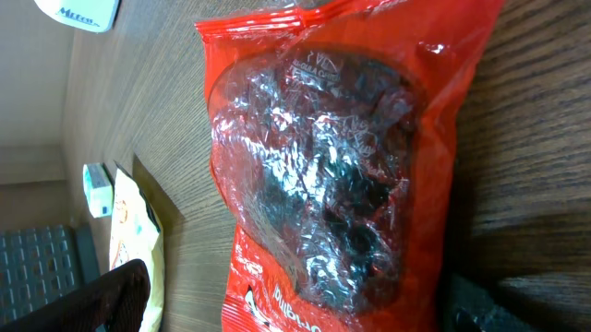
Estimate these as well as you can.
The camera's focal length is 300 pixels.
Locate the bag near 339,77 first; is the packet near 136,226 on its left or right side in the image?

Left.

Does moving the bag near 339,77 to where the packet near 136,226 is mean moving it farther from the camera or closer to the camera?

Farther.

